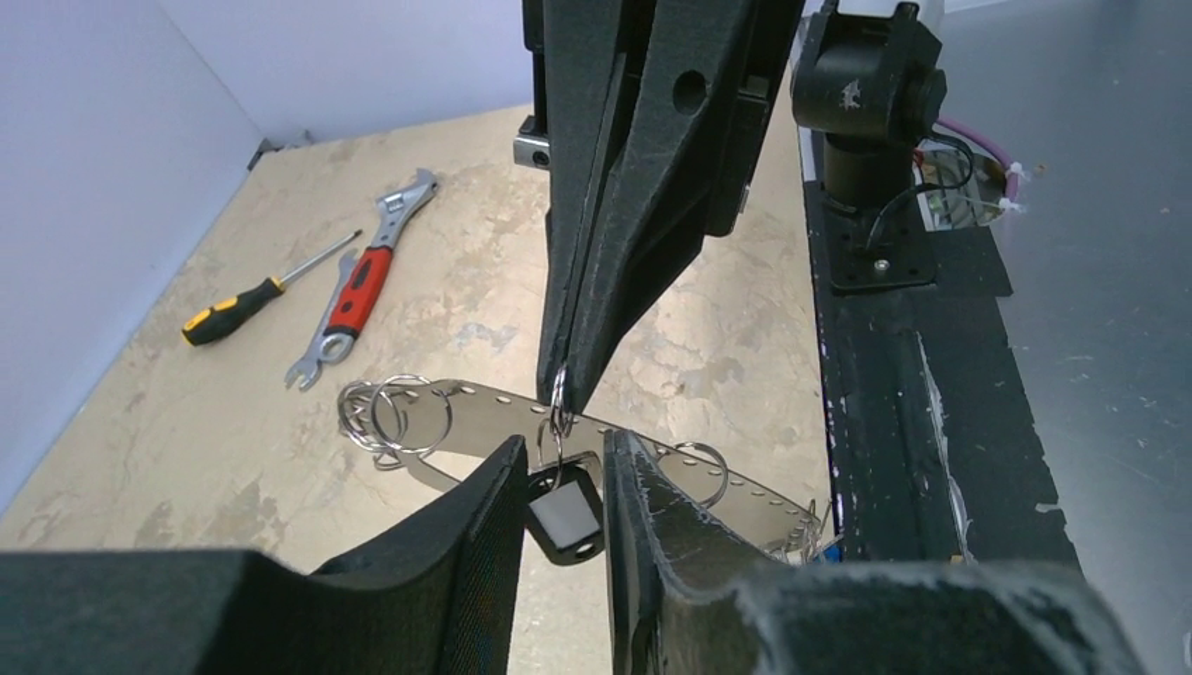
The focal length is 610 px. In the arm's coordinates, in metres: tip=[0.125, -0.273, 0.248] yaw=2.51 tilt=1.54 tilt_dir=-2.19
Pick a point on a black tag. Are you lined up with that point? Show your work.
Black tag: at (564, 526)
Going straight down, the gripper lands at: (587, 463)
Offset right in the picture ~ -0.008 m
Offset up in the picture ~ -0.013 m
Picture right, in the arm's axes = (cos(yaw), sin(yaw)) = (cos(2.51), sin(2.51)) = (-0.807, 0.590)
Picture up, in the arm's axes = (-sin(yaw), cos(yaw)) = (-0.590, -0.807)
Move = offset right * picture right + offset up * picture up = -0.008 * (-0.807, 0.590) + (-0.013) * (-0.590, -0.807) = (0.014, 0.006) m
Target = tip + move = (0.125, -0.273) + (0.014, 0.006) = (0.139, -0.267) m
Length of the move = sqrt(0.014**2 + 0.006**2) = 0.015 m
Lined up (within 0.02 m)? 0.015 < 0.02, so yes
